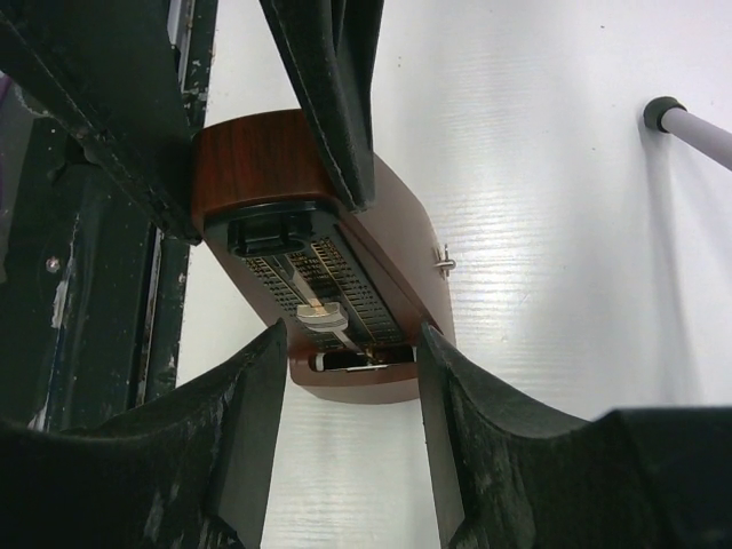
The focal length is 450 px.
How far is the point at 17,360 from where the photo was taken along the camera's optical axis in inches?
12.94

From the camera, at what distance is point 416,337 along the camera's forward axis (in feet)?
0.63

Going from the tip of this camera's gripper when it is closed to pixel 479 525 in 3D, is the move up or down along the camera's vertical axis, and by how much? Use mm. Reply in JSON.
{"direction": "down", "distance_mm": 20}

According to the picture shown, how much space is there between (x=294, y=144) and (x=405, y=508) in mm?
233

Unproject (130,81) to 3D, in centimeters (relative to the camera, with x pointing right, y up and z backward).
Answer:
(-5.3, 4.3, -9.9)

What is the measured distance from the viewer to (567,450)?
0.04 m

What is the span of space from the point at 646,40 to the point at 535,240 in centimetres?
16.8

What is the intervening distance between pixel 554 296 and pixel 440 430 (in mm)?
203

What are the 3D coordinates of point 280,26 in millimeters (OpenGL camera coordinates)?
(-15, 42, -74)

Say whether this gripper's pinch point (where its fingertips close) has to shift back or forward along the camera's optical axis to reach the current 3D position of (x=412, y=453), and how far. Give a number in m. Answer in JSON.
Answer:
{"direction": "forward", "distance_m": 0.121}

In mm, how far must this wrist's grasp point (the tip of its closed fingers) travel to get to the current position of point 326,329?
21

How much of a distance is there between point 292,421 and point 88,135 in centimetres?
23.1

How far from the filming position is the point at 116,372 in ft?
1.05

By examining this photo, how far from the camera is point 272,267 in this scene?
12.8cm

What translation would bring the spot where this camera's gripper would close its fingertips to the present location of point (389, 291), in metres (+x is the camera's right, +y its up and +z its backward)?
(0.013, 0.015, -0.001)

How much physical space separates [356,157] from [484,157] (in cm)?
23.5

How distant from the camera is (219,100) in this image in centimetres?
35.8

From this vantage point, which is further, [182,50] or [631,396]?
[182,50]

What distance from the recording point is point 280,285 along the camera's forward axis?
13.9 centimetres

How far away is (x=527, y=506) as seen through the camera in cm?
5.6

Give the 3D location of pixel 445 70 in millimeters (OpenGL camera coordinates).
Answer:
(57, 153, -331)

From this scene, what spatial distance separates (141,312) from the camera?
0.33 m

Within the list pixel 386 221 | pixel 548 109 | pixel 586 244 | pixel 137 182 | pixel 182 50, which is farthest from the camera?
pixel 182 50

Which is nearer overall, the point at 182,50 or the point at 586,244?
the point at 586,244

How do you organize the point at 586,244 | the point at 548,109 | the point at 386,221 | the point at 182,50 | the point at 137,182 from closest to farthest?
the point at 137,182
the point at 386,221
the point at 586,244
the point at 548,109
the point at 182,50

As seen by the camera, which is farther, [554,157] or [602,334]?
[554,157]

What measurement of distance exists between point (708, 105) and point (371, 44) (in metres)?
0.29
